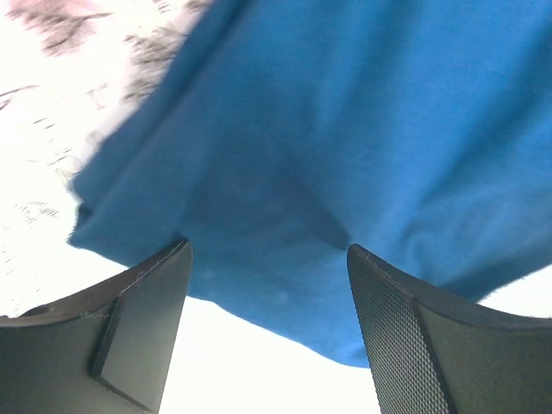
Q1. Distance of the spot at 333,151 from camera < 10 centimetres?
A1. no

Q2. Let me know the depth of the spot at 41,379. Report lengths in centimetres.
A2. 5.8 centimetres

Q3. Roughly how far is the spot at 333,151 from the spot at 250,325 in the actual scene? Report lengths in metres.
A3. 0.122 metres

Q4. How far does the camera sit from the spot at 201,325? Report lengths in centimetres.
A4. 19.8 centimetres

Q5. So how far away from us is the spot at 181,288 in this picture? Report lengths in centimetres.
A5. 13.9 centimetres

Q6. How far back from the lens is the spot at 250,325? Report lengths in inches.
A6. 8.2 inches

